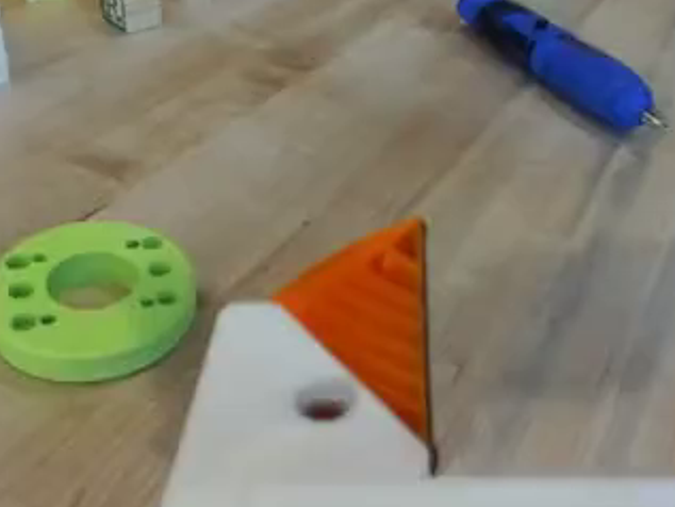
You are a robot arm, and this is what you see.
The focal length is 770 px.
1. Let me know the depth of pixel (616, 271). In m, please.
0.439 m.
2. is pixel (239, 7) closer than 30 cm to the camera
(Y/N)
N.
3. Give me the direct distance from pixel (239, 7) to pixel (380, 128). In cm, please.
19.7 cm.
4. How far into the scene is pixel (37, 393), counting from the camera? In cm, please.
33.9 cm.
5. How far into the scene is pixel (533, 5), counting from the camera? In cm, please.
73.6 cm.
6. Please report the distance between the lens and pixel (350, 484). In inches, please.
4.5 in.
